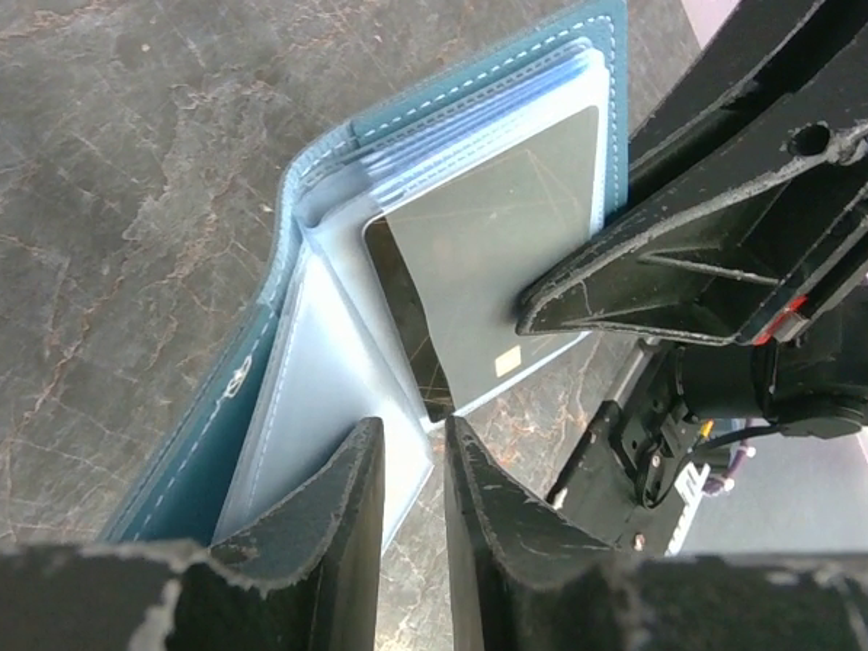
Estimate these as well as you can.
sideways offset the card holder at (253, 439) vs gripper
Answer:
26 mm to the left.
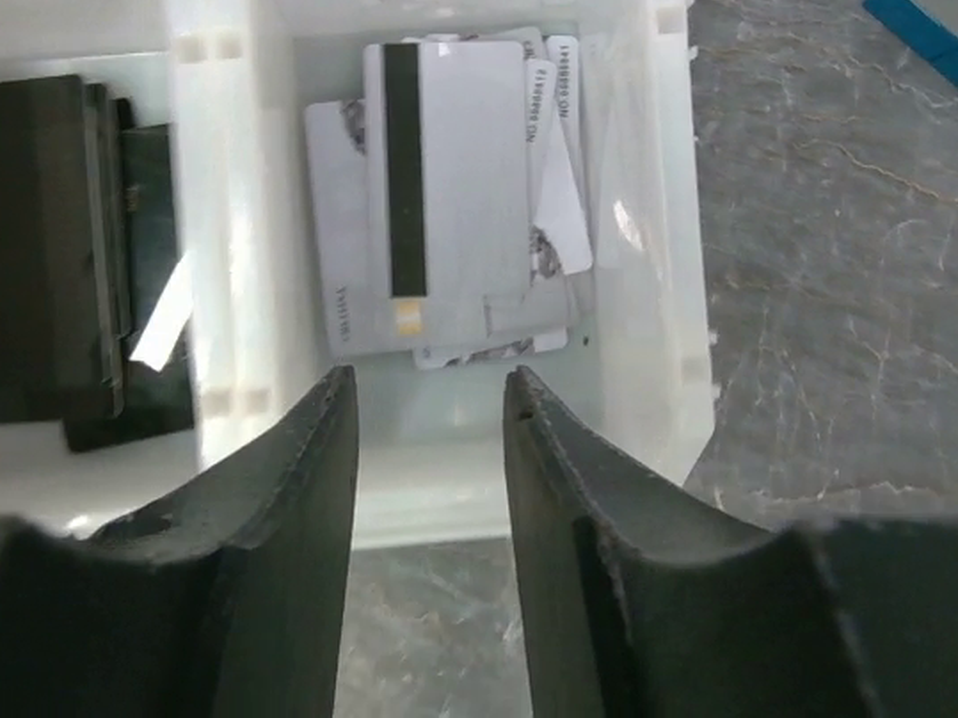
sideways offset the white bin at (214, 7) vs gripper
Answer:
54 mm to the left.
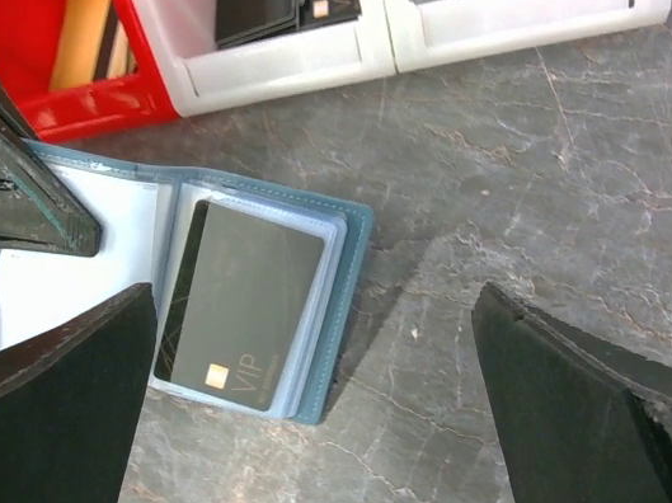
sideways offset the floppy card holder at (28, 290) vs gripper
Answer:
108 mm to the left.
